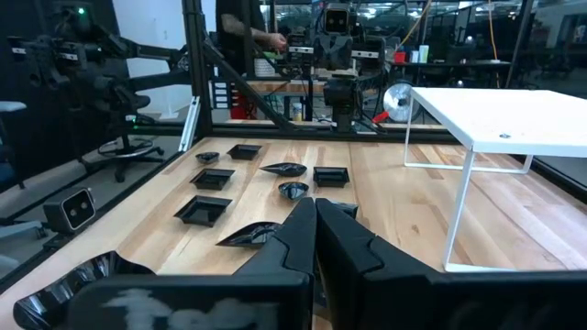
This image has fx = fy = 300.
Give me the depth of point (139, 36).
11 ft

Tell me whether point (15, 236) is closer to the camera than point (487, 38). Write 1 for yes and 0 for no.
1

Range to point (518, 76)?
14 ft

